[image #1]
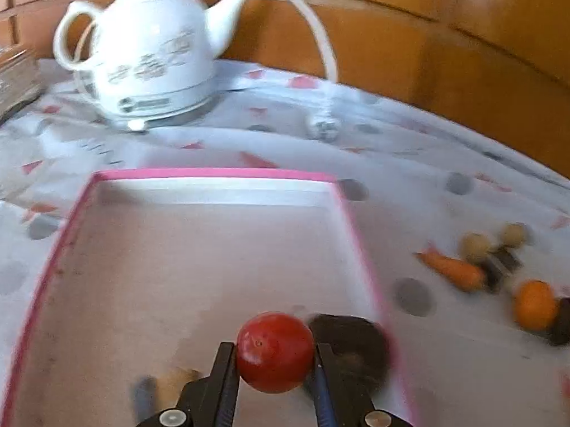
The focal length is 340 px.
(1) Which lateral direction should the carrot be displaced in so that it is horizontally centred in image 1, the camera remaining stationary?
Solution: left
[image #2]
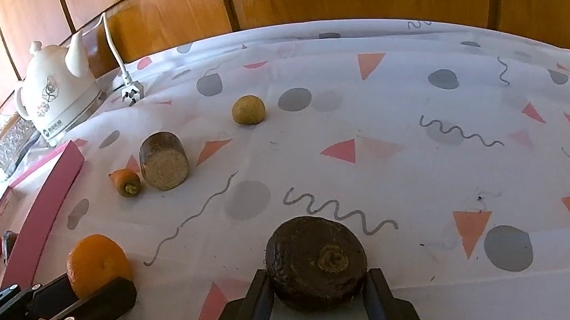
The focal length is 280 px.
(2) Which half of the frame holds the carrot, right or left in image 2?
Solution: left
